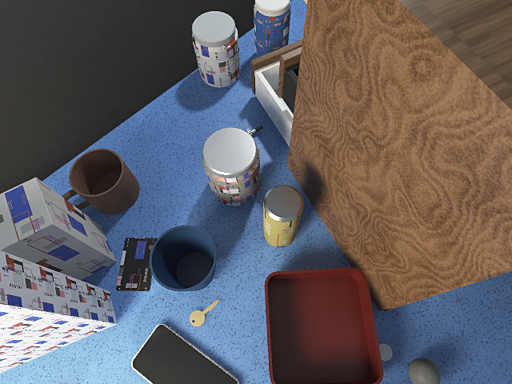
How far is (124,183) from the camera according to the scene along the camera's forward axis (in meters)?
0.554

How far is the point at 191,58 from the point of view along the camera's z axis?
95.4 cm

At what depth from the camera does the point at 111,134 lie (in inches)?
26.28

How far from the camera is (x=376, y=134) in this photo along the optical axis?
0.324 meters

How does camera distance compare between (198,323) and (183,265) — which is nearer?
(198,323)

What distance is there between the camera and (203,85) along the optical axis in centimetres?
71.2

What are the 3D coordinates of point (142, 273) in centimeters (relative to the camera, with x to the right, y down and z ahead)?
(-18.2, 12.9, 55.6)

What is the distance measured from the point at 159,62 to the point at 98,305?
62.6 centimetres

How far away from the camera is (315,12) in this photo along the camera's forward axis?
12.89 inches

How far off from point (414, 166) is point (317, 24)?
16.3 cm

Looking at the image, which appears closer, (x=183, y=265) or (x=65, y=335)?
(x=65, y=335)

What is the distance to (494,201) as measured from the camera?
233 mm

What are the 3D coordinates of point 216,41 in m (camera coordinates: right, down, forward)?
(-0.068, -0.260, 0.602)

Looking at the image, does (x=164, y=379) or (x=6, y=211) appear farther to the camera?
(x=164, y=379)

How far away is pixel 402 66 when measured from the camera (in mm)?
256

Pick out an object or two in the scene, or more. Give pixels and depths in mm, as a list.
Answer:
- tray (321, 328): 514 mm
- key (201, 315): 525 mm

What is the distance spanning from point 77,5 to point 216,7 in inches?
14.31

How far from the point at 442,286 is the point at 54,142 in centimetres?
82.9
